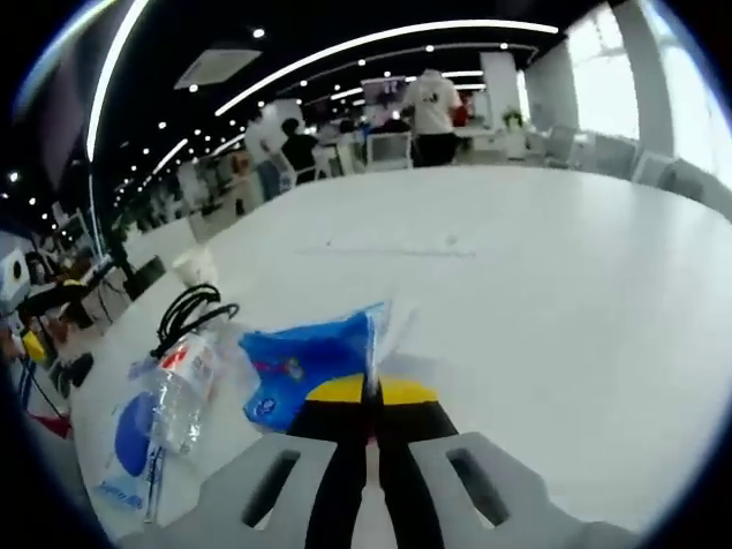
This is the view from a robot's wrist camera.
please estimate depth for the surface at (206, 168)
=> ~4319 millimeters
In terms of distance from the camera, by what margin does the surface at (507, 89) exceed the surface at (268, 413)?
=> ~3184 millimeters
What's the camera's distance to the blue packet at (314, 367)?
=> ~125 millimeters
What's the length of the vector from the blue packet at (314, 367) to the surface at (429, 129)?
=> ~2513 millimeters
